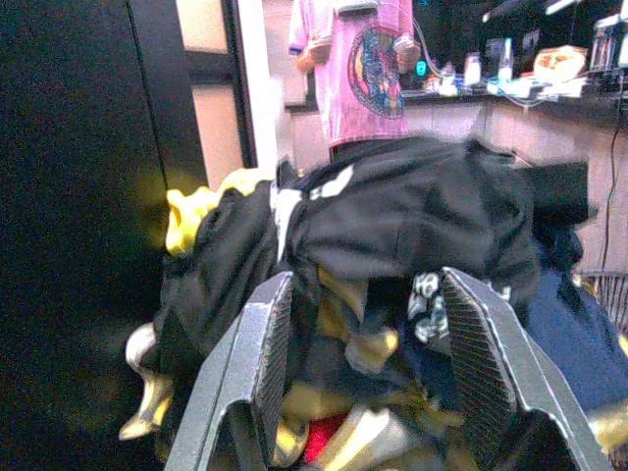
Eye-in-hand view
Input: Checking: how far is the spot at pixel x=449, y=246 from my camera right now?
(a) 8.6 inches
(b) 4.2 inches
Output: a
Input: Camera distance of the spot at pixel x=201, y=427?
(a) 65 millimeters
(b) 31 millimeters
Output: a
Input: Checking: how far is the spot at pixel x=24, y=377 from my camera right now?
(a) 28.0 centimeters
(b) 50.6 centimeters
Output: a
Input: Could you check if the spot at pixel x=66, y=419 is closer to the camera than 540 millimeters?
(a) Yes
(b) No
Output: a
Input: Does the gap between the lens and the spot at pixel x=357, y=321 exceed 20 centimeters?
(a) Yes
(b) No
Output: a
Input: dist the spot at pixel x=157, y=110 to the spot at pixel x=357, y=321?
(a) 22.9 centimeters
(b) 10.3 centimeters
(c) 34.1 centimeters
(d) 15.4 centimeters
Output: c
